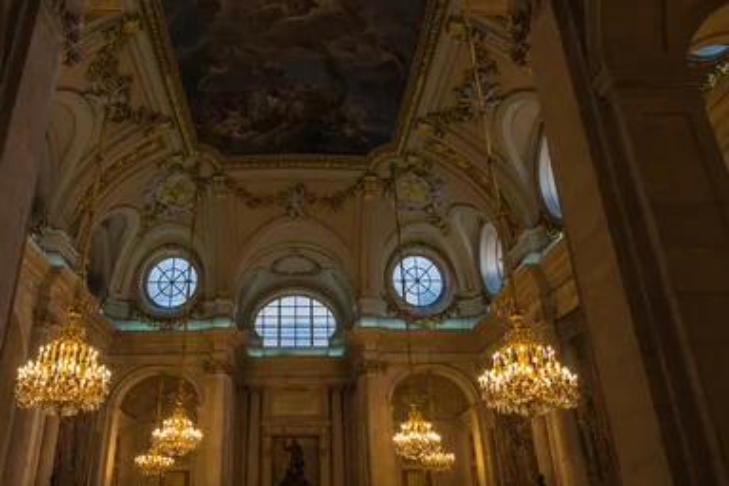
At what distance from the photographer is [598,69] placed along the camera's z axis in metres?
4.62

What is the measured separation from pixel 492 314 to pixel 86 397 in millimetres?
11848

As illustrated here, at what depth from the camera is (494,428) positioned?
16439mm

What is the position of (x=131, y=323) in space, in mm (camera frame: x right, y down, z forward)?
(-8026, 2782, 16987)

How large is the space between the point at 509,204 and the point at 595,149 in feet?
33.1

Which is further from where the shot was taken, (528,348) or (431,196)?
(431,196)

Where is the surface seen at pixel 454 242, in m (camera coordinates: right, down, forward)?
(2.90, 0.02, 18.12)

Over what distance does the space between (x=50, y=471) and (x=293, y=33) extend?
11.6 meters

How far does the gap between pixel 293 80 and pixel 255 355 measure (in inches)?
426

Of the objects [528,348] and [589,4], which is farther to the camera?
[528,348]

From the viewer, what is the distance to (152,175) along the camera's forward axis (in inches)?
570

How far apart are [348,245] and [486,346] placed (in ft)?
17.9

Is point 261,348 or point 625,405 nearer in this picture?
point 625,405

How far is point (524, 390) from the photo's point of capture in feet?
24.4

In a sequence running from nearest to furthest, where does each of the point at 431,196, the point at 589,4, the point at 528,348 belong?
the point at 589,4
the point at 528,348
the point at 431,196

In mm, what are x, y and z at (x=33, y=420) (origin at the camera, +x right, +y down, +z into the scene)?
(-7457, 3995, 10697)

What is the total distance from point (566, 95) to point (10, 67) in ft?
15.5

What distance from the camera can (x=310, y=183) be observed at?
16.2 metres

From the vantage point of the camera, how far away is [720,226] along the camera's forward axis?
4002 mm

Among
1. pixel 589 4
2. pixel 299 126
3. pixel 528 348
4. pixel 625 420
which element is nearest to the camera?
pixel 625 420

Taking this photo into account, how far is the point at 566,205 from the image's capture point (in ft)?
15.7

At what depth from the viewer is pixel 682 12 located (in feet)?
15.9

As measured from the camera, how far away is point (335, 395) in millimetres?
19258
